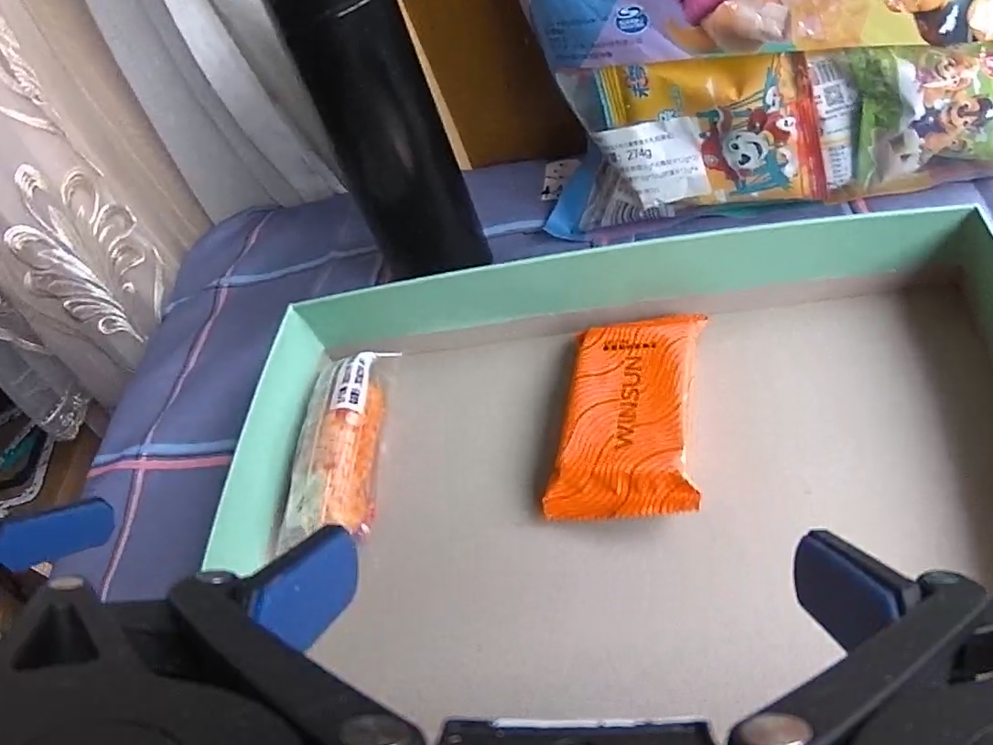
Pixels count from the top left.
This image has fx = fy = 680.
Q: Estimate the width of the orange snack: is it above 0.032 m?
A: Yep.
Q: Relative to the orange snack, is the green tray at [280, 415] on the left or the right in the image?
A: Left.
